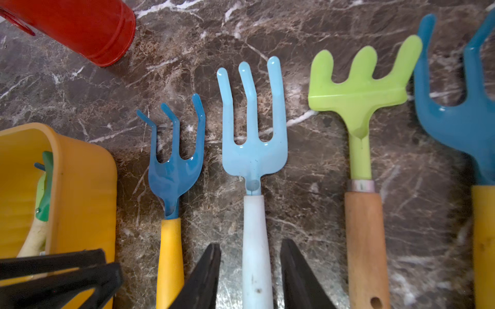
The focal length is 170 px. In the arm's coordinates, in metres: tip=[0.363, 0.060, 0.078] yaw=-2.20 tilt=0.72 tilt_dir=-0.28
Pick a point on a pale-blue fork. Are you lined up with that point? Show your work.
Pale-blue fork: pixel (254, 157)
Where the gripper would land, going straight down: (269, 234)
Offset right in the image: about -0.013 m
Offset up in the image: about 0.061 m
Image right, in the arm's axes = (cos(yaw), sin(yaw)) = (cos(-2.20), sin(-2.20)) = (-0.589, -0.808)
Image up, in the arm's axes = (-sin(yaw), cos(yaw)) = (0.808, -0.589)
Move = offset right * image right + offset up * image up = -0.013 * (-0.589, -0.808) + 0.061 * (0.808, -0.589) = (0.057, -0.025) m
New position = tip + move = (0.363, 0.060) + (0.057, -0.025) = (0.420, 0.035) m
Length of the move = sqrt(0.057^2 + (-0.025)^2) = 0.062 m
Lined up (within 0.02 m)? 0.062 >= 0.02, so no
